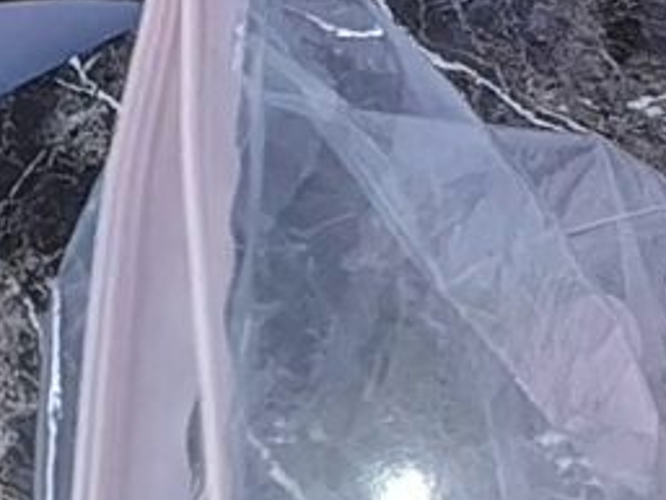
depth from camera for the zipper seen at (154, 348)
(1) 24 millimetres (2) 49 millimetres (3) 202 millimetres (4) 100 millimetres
(4)
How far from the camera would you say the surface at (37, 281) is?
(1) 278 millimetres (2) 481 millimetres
(2)
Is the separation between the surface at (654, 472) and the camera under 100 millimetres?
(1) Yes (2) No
(2)
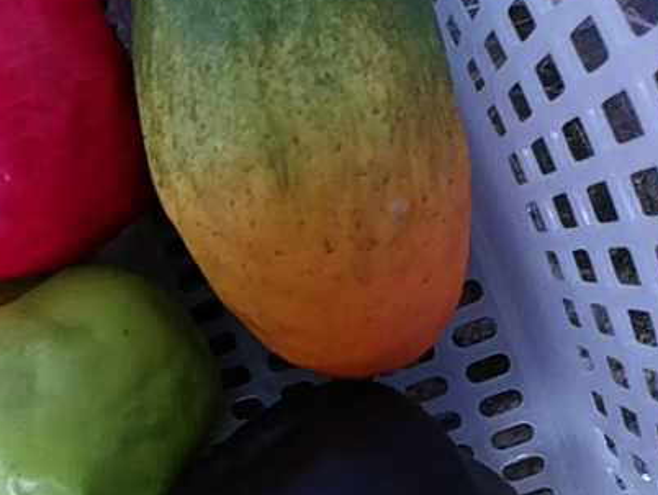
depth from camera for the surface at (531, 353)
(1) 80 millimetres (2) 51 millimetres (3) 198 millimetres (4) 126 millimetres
(4)
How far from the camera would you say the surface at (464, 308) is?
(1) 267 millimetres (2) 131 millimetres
(2)
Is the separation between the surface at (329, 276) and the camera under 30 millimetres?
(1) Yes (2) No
(2)
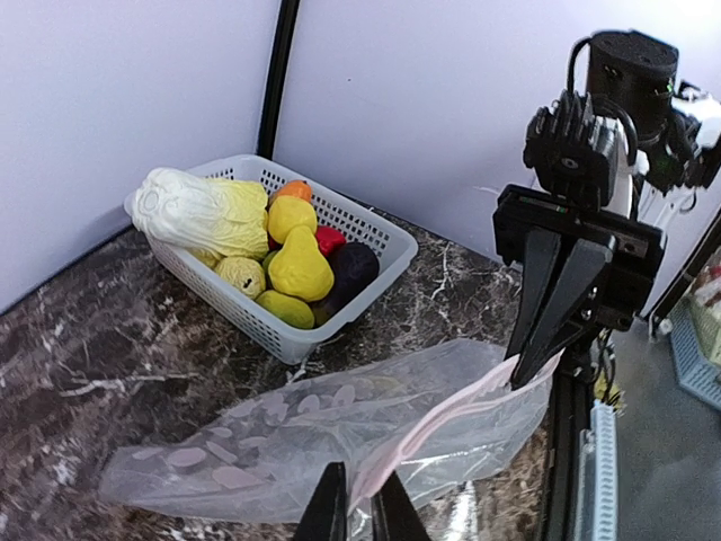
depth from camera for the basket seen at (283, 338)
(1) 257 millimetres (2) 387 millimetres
(2)
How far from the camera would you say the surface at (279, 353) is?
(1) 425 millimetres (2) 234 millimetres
(1)
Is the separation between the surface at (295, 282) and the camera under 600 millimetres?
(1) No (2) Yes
(2)
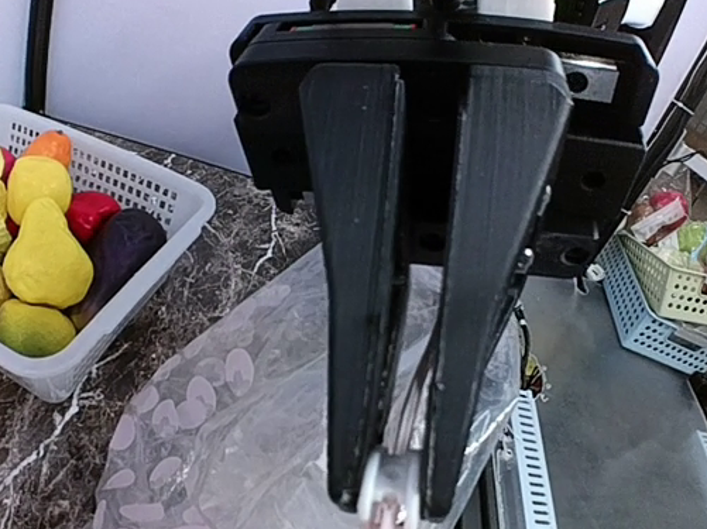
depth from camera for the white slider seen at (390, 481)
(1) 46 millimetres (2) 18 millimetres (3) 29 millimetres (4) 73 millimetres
(4)
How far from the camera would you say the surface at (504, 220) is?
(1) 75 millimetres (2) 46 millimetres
(1)
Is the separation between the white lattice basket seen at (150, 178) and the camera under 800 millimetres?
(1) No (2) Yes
(2)
